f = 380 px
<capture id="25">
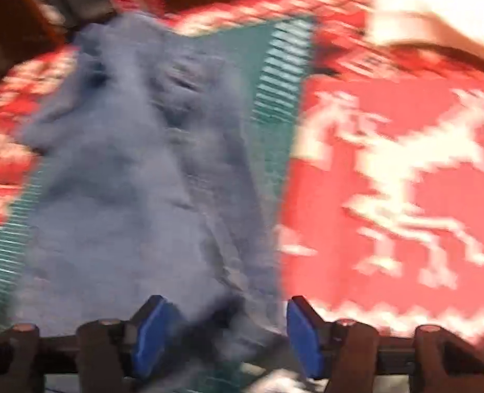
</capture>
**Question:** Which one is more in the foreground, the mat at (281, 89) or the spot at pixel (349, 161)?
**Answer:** The spot at pixel (349, 161)

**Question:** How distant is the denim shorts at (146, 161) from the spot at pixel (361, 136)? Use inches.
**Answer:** 6.0 in

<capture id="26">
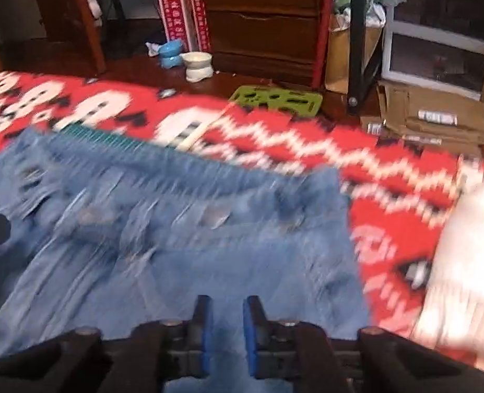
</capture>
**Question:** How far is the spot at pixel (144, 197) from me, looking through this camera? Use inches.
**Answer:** 10.6 in

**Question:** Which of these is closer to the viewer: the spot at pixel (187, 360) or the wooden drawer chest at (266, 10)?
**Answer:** The spot at pixel (187, 360)

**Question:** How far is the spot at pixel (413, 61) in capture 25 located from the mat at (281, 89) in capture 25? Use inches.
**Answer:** 4.8 in

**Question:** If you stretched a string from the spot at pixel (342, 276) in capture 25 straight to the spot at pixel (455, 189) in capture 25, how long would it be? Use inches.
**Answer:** 3.6 in

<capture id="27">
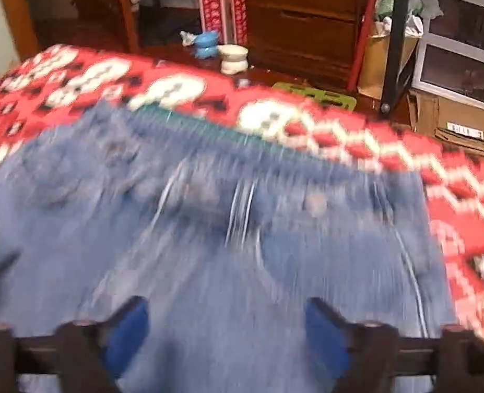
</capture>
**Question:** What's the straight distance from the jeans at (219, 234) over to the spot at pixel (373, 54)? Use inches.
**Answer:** 45.9 in

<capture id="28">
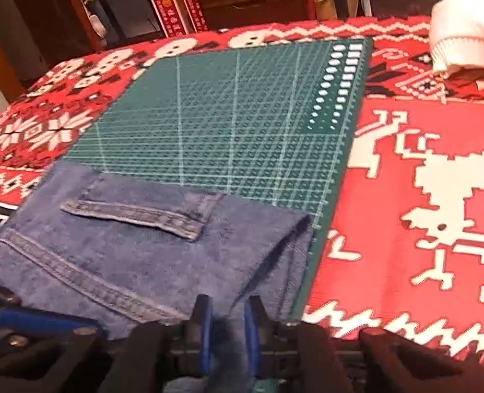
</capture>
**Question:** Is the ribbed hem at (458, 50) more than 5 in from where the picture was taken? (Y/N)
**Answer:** Y

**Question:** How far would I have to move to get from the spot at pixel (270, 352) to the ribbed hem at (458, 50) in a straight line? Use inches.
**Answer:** 12.6 in

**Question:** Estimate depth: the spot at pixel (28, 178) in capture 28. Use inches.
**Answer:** 15.5 in

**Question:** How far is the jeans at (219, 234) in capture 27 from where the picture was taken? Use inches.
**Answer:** 9.8 in

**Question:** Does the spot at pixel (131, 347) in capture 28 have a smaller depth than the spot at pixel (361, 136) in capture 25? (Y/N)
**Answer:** Y

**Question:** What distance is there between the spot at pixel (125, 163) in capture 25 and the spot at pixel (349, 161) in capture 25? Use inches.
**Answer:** 6.2 in

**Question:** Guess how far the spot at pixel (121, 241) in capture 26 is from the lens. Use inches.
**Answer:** 9.4 in

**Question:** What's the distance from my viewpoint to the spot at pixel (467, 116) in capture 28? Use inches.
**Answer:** 10.5 in

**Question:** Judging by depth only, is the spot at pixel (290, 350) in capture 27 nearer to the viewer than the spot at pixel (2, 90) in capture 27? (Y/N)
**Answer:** Y

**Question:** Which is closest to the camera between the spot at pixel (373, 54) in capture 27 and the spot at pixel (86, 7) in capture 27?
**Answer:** The spot at pixel (373, 54) in capture 27

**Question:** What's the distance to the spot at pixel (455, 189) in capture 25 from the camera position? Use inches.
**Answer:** 8.6 in

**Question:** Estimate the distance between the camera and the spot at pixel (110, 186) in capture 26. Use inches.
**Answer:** 11.2 in

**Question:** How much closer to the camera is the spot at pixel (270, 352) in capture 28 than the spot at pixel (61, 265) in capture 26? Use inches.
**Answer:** 5.2 in

